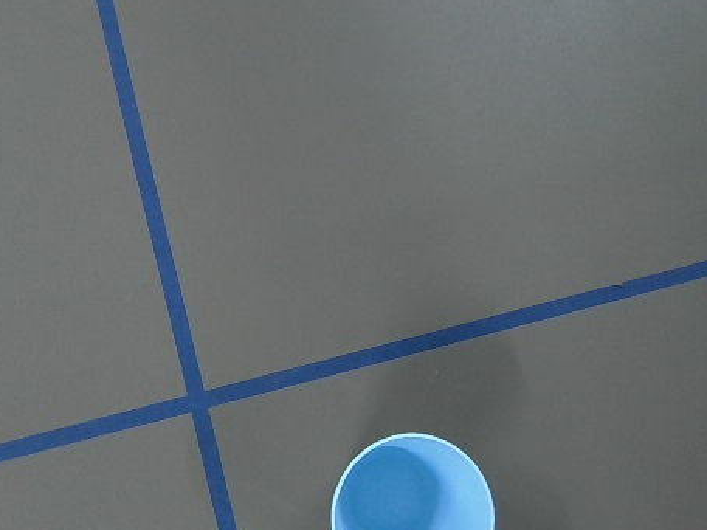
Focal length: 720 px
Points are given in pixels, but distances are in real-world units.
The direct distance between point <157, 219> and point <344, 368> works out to 14 centimetres.
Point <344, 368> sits 42 centimetres from the camera.
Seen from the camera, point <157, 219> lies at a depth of 42 centimetres.
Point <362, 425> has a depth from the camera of 41 centimetres.
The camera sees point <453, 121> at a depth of 45 centimetres.
